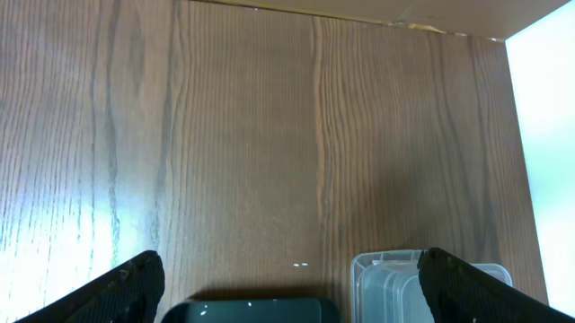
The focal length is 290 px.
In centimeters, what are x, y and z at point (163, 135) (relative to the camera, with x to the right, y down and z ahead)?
(-15.3, -3.2, 35.4)

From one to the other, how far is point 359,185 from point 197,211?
0.699 ft

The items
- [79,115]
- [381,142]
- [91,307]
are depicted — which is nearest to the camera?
[91,307]

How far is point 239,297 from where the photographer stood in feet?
1.112

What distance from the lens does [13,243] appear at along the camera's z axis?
11.84 inches

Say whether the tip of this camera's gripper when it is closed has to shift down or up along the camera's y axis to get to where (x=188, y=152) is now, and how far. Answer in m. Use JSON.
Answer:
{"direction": "up", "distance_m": 0.045}

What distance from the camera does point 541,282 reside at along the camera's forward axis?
1.419 feet

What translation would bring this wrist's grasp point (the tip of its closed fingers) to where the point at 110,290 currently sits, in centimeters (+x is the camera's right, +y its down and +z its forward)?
(-4.2, -0.3, -2.7)

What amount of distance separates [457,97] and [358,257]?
0.299 meters

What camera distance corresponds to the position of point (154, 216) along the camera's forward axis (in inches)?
13.20

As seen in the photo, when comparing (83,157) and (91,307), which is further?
(83,157)

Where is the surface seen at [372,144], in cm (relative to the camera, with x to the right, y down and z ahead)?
(11.7, -2.6, 41.3)

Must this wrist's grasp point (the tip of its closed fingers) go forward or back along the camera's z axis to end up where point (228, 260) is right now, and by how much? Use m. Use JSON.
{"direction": "forward", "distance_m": 0.249}

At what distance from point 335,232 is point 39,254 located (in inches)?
13.03

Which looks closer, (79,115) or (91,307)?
(91,307)

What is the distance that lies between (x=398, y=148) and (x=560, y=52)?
27.5 centimetres

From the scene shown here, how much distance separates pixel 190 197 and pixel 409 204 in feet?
0.958

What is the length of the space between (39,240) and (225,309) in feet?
0.694

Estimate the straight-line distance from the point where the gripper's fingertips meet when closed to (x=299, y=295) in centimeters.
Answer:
28.9

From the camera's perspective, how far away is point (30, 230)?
1.005 ft

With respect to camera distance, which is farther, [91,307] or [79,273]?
[79,273]

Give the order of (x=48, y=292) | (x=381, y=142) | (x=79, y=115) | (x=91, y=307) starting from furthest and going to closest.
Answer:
1. (x=381, y=142)
2. (x=79, y=115)
3. (x=48, y=292)
4. (x=91, y=307)

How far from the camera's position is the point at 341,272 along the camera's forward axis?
37.0 cm

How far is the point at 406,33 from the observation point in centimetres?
46.0

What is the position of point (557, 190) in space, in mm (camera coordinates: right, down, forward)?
(394, 42, 424)

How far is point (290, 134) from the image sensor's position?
38.9 centimetres

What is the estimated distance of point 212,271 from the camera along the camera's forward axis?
0.338m
